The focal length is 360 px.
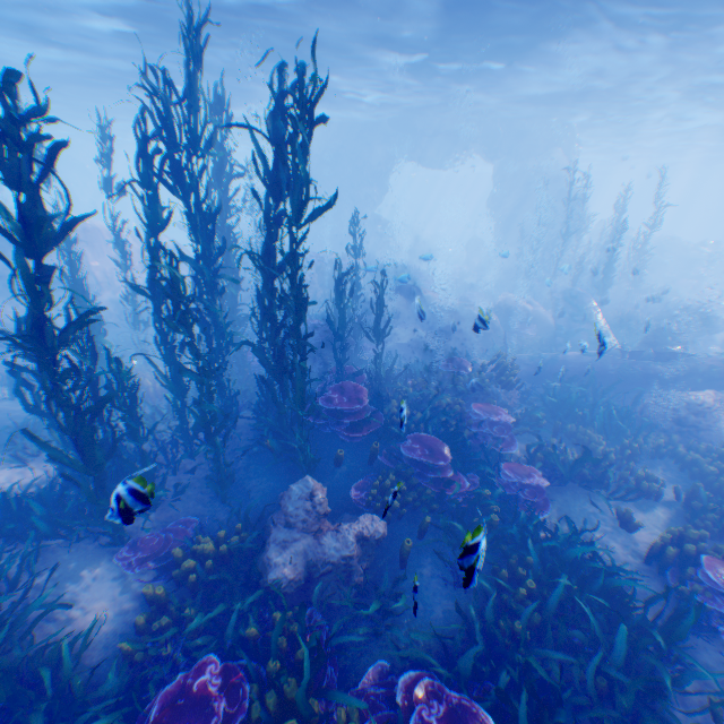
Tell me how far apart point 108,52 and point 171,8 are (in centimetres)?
717

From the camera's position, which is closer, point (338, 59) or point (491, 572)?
point (491, 572)

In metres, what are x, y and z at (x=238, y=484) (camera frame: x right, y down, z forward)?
(-2.76, 2.73, 8.05)

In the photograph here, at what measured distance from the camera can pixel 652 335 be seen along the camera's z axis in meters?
14.1

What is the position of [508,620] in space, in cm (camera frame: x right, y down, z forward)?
(227, 401, 562)

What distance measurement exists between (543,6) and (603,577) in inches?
690

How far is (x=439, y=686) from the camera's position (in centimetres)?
453

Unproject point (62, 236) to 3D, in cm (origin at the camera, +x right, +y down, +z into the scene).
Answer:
(-410, -171, 496)

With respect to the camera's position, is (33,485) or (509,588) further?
(33,485)

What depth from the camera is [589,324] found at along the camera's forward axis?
16500 mm

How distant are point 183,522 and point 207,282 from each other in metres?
4.94

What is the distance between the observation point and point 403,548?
6.51m

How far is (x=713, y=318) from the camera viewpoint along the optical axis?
65.9 feet

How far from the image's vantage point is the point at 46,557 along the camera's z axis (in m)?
6.34

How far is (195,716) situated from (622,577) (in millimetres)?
7186

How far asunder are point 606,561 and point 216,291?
9.70 m

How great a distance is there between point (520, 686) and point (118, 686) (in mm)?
5190

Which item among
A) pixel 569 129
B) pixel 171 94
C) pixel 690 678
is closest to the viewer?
pixel 690 678

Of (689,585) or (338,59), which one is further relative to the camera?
(338,59)

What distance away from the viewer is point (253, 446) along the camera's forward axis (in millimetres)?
8711

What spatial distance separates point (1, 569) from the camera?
589 centimetres

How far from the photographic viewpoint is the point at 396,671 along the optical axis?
5.25 meters

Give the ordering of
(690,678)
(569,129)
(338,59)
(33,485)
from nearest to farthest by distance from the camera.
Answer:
(690,678) → (33,485) → (338,59) → (569,129)
